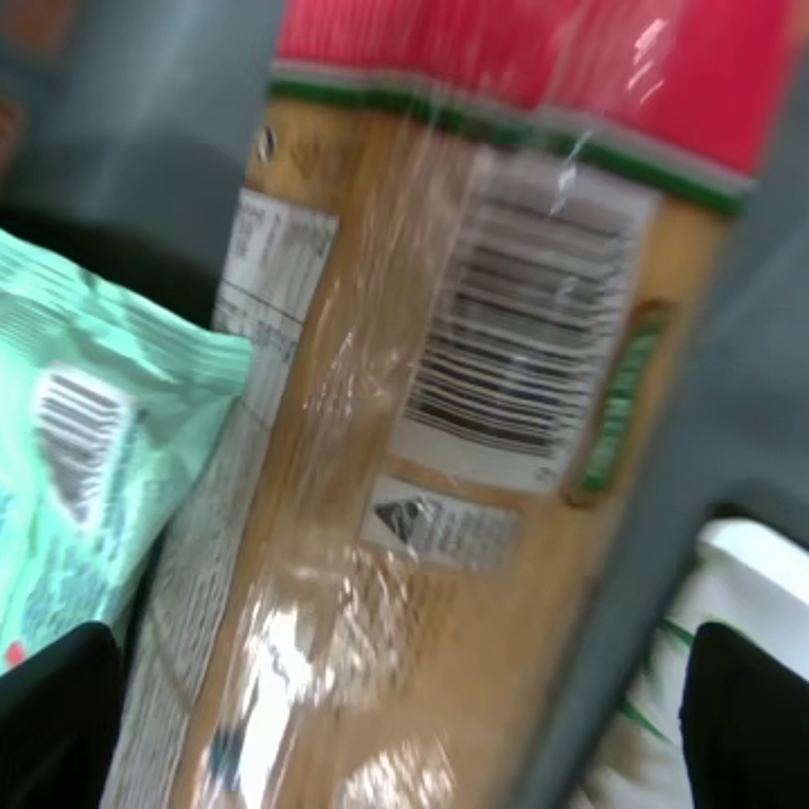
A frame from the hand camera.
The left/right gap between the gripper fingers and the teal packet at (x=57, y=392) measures 0.056 meters left.
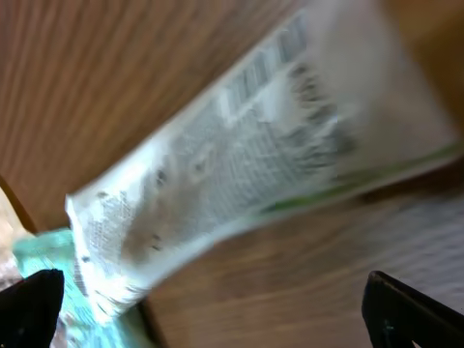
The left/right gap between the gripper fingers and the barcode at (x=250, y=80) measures 0.014 meters right.
